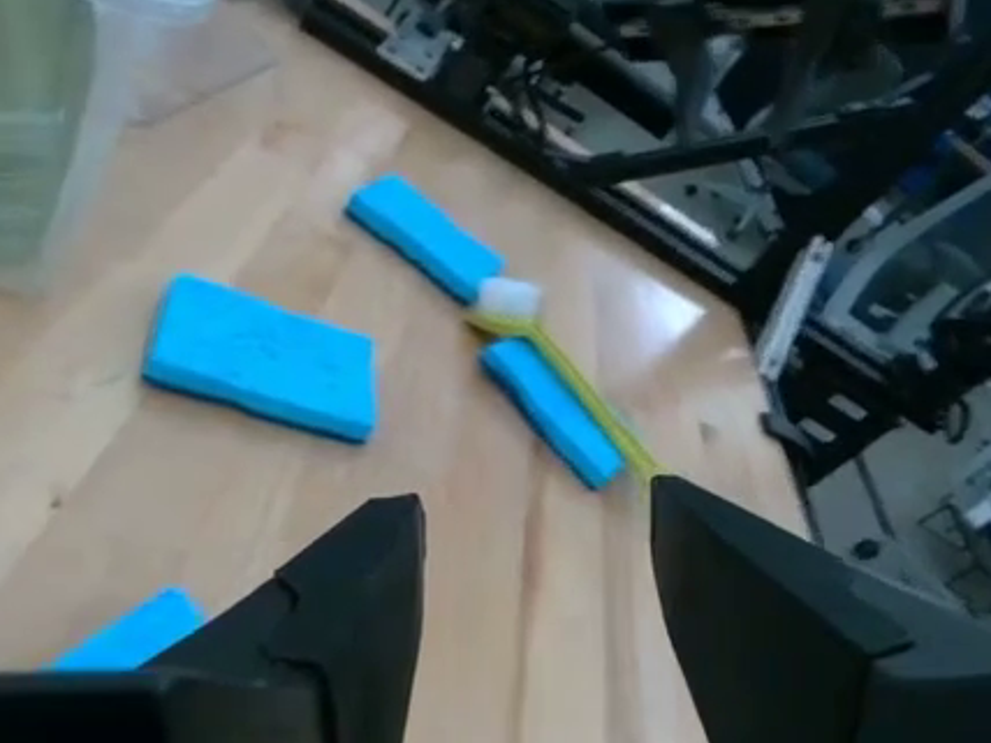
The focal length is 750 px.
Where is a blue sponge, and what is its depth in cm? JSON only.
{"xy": [251, 355], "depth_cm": 34.0}
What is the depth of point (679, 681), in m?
0.358
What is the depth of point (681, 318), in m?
0.686
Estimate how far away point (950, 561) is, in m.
2.726
